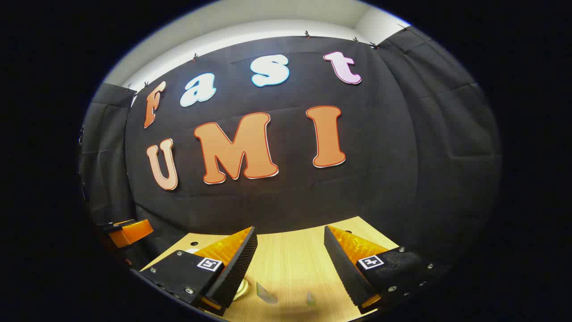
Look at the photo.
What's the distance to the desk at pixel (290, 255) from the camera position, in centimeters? About 49.3 centimeters.
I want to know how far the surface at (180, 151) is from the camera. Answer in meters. About 0.562 meters.
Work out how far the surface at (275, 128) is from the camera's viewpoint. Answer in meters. About 0.579 meters.
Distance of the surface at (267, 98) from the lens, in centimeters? About 55.2 centimeters.
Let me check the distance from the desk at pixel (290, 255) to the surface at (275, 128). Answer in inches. About 24.1 inches.
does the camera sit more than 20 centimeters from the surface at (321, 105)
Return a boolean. True
